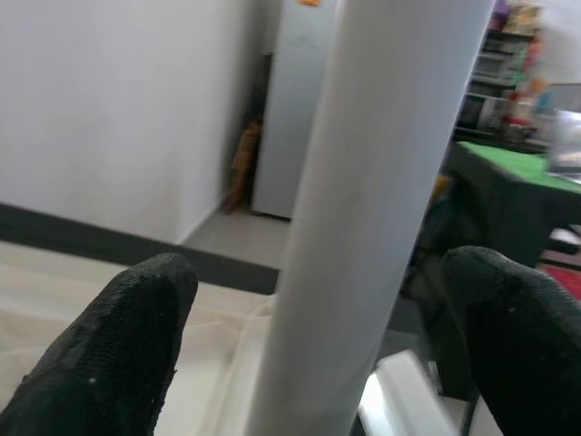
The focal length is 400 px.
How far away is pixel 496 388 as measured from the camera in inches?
2.94

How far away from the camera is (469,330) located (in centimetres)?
8.4

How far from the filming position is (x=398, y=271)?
0.094 m

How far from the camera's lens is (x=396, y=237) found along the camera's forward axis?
9.0cm

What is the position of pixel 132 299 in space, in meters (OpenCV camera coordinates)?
(-0.029, 0.015, 0.073)

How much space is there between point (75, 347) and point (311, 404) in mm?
55

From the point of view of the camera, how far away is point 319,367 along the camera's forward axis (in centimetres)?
9.2

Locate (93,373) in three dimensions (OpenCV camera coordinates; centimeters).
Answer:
(-3.0, 2.4, 6.1)

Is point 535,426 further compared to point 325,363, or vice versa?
point 325,363

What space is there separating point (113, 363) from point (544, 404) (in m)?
0.070

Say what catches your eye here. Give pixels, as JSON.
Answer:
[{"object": "leg", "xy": [385, 211]}]

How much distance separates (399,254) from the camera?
92 mm

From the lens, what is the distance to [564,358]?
6.3 cm

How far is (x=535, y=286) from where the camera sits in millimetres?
75

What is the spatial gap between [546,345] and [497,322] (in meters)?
0.011
